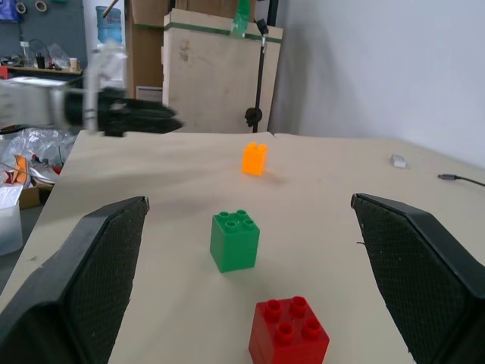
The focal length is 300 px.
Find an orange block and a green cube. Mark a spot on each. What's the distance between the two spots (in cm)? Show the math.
Orange block: pixel (255, 153), depth ≈ 45.2 cm
Green cube: pixel (235, 236), depth ≈ 23.9 cm
Offset in the image plane ≈ 9.0 cm
Depth offset = 45.2 - 23.9 = 21.3 cm
Total distance = √(offset in the image plane² + depth offset²) = √(9.0² + 21.3²) = 23.1 cm
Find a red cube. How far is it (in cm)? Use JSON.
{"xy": [289, 335], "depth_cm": 14.8}
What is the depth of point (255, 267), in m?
0.26
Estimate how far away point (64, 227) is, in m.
0.28
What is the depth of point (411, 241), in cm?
7.2
